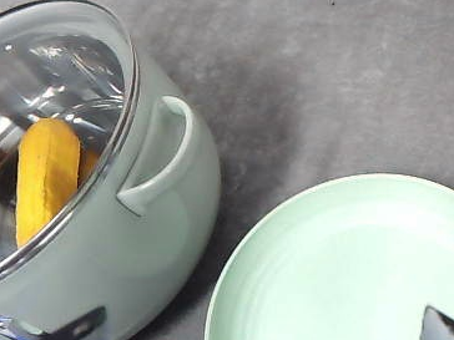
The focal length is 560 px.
Which is closer to the gripper's jaws: the plate near (356, 328), or the corn near (48, 179)?
the plate
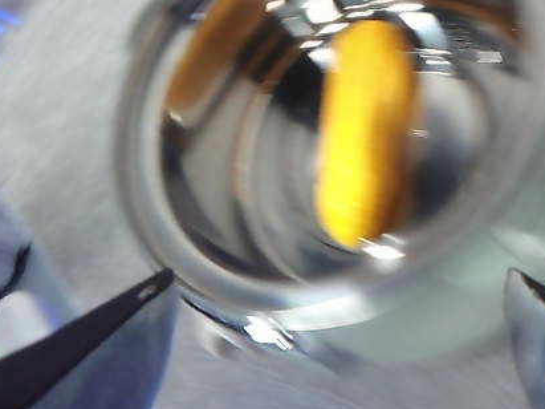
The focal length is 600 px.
Which is closer to the gripper's jaws: the steamer, or the yellow-orange corn?
the yellow-orange corn
